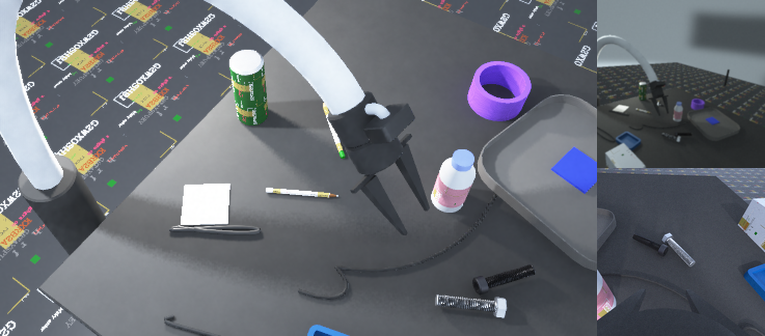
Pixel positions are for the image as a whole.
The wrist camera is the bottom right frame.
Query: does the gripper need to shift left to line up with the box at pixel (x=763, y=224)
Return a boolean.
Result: false
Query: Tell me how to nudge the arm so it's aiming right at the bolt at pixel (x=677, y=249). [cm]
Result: 2.6 cm to the right, 5.0 cm up
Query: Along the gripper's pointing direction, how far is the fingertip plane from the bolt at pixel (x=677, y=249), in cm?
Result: approx. 11.3 cm
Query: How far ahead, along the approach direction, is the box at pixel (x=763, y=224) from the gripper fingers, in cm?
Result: approx. 14.5 cm
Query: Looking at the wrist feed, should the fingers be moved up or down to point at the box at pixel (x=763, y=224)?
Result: up
